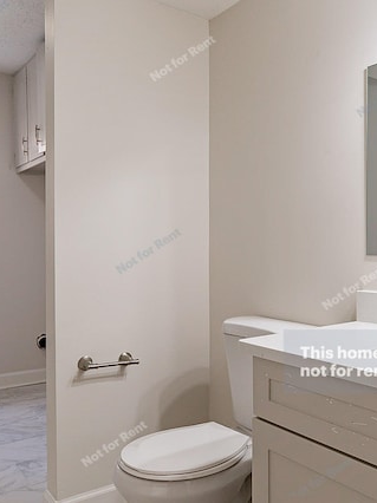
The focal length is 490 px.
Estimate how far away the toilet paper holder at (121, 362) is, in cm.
207.0
